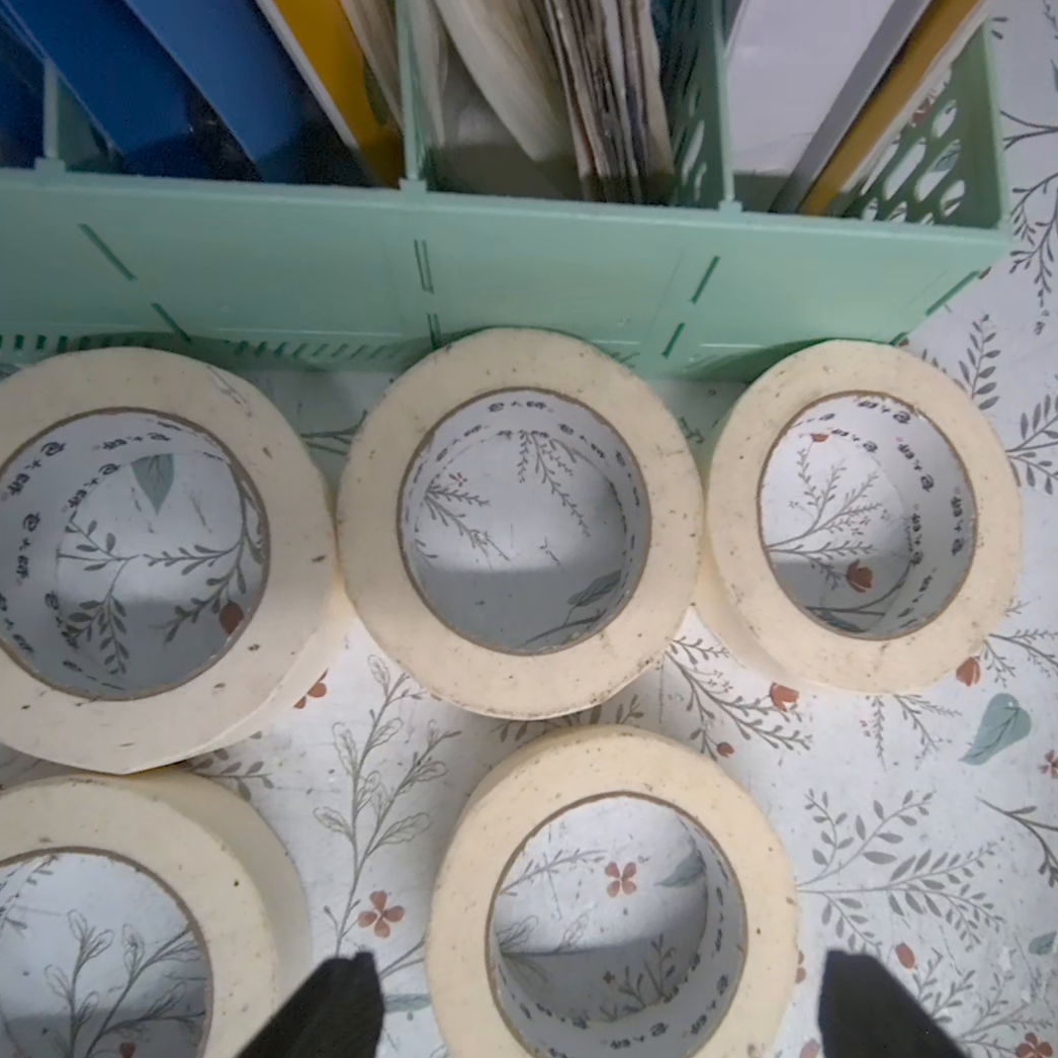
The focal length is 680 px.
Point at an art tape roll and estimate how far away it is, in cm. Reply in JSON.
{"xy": [521, 481], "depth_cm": 25.0}
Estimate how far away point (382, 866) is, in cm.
23.2
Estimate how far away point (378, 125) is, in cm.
21.1
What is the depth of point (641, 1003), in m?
0.240
